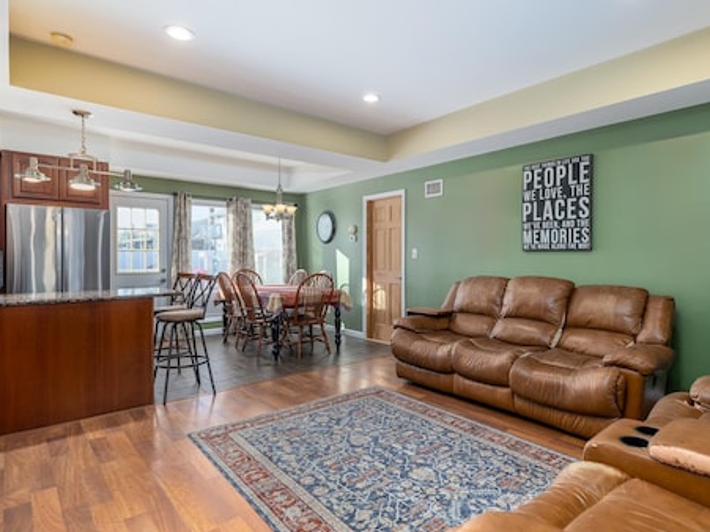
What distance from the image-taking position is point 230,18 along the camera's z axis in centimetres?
263

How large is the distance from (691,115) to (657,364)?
1.96m

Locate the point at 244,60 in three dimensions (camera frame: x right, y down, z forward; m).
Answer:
(-0.79, -1.52, 3.19)

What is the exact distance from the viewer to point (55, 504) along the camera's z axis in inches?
89.4

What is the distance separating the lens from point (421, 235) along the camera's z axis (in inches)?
212

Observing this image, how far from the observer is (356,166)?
529 centimetres

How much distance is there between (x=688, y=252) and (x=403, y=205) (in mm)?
3308

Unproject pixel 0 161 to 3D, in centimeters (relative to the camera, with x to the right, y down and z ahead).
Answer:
(-347, -104, 455)

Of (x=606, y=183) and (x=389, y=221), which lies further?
(x=389, y=221)

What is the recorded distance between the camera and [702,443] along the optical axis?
1.22 meters

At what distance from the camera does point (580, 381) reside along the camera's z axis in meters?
2.59

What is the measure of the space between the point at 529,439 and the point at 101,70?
401cm

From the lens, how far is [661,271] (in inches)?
125

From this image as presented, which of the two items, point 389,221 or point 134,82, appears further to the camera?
point 389,221

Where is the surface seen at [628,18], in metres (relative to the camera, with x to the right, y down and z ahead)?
(1.67, -1.51, 2.38)

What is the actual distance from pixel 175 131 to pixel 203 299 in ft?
8.20

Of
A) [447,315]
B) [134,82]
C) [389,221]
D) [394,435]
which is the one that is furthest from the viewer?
[389,221]

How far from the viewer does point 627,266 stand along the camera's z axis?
133 inches

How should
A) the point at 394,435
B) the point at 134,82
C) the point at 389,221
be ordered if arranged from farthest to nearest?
the point at 389,221 > the point at 134,82 > the point at 394,435

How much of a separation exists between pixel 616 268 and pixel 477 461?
7.11ft

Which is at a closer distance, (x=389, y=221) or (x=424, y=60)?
(x=424, y=60)

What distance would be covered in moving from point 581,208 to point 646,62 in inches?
50.3

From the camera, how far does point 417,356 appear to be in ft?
12.4
